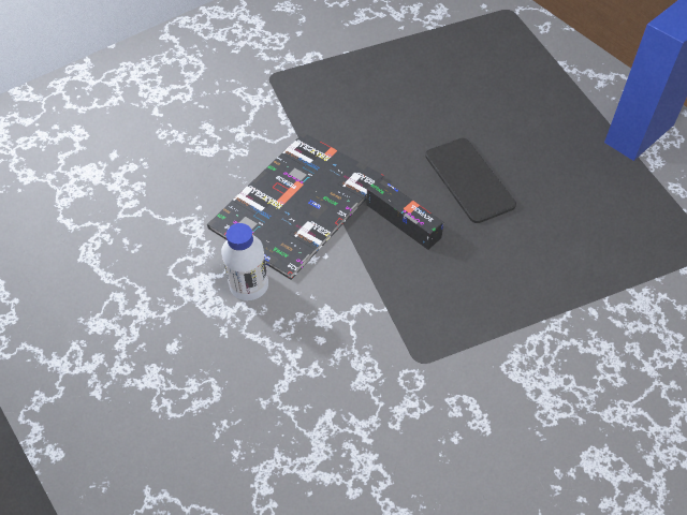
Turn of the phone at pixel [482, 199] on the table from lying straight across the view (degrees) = 65
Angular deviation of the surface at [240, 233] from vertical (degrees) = 90
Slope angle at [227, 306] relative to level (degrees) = 0
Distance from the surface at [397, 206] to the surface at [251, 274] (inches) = 8.4
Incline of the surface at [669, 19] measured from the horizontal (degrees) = 0
